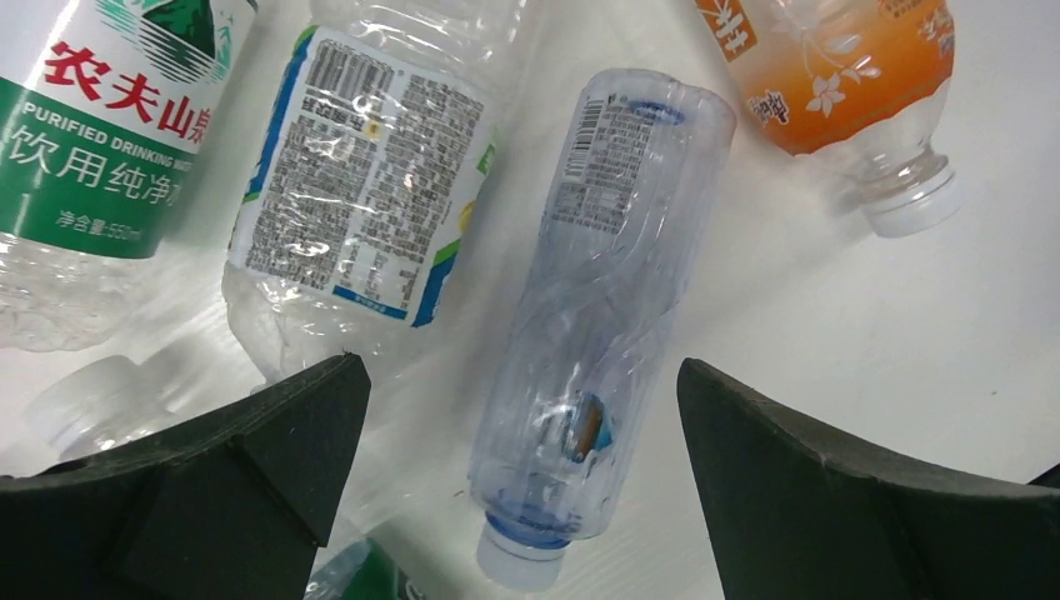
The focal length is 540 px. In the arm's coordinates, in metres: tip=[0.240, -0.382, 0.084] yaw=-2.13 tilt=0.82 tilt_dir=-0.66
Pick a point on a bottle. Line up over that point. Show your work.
Bottle: at (649, 138)
Where the gripper would land: (512, 343)
Offset right in the picture ≈ 0.042 m
Offset up in the picture ≈ 0.068 m
Picture right, in the arm's axes = (cos(yaw), sin(yaw)) = (cos(-2.13), sin(-2.13)) = (-0.531, -0.848)
Picture up, in the arm's axes = (-sin(yaw), cos(yaw)) = (0.848, -0.531)
Move = offset right * picture right + offset up * picture up = 0.042 * (-0.531, -0.848) + 0.068 * (0.848, -0.531) = (0.035, -0.072) m
Target = tip + move = (0.240, -0.382) + (0.035, -0.072) = (0.275, -0.454) m
Length of the move = sqrt(0.035^2 + (-0.072)^2) = 0.080 m
Lined up to begin with (within 0.02 m)? 0.080 >= 0.02, so no
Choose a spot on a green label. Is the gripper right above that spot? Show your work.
Green label: at (90, 178)
Where the gripper would land: (512, 343)
Offset right in the picture ≈ -0.120 m
Offset up in the picture ≈ 0.052 m
Picture right, in the arm's axes = (cos(yaw), sin(yaw)) = (cos(-2.13), sin(-2.13)) = (-0.531, -0.848)
Picture up, in the arm's axes = (-sin(yaw), cos(yaw)) = (0.848, -0.531)
Move = offset right * picture right + offset up * picture up = -0.120 * (-0.531, -0.848) + 0.052 * (0.848, -0.531) = (0.108, 0.074) m
Target = tip + move = (0.240, -0.382) + (0.108, 0.074) = (0.348, -0.308) m
Length of the move = sqrt(0.108^2 + 0.074^2) = 0.131 m
Lined up (within 0.02 m)? 0.131 >= 0.02, so no
